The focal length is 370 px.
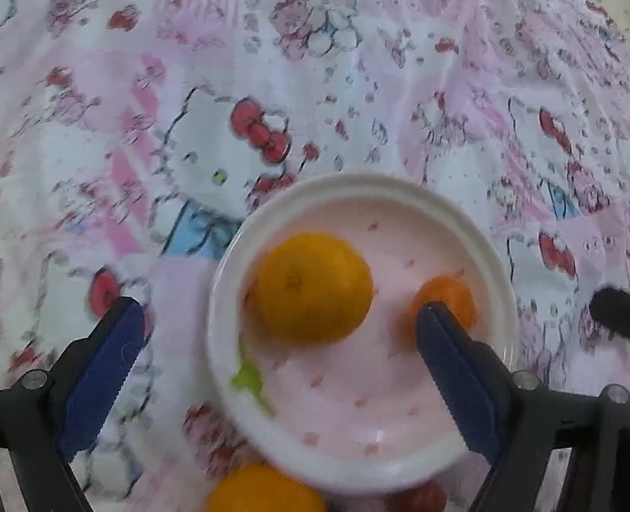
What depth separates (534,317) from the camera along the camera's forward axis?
0.25 meters

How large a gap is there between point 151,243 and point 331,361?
0.422ft

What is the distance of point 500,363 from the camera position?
0.08m

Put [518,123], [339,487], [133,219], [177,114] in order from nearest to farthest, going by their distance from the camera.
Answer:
1. [339,487]
2. [133,219]
3. [177,114]
4. [518,123]

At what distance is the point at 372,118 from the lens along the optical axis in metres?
0.27

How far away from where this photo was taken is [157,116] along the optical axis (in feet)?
0.75

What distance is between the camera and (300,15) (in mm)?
293

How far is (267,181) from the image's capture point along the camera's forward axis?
24.2 cm

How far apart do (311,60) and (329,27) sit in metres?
0.04

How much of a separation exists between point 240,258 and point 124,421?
0.372 ft

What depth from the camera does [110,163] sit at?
8.02 inches

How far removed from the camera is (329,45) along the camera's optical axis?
28.5 centimetres

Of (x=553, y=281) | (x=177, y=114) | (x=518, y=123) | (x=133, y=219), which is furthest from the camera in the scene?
(x=518, y=123)

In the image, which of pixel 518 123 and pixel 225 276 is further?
pixel 518 123

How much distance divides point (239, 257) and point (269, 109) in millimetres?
122

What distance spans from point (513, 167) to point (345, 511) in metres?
0.30

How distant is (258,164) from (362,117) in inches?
3.58

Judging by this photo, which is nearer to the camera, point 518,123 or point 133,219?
point 133,219

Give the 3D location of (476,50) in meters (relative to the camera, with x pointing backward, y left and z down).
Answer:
(-0.344, -0.190, -0.224)

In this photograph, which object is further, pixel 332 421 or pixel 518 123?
pixel 518 123

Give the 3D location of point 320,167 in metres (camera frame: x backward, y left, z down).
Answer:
(-0.251, -0.004, -0.061)

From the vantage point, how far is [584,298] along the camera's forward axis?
0.894 ft

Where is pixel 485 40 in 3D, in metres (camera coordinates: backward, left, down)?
(-0.353, -0.213, -0.246)
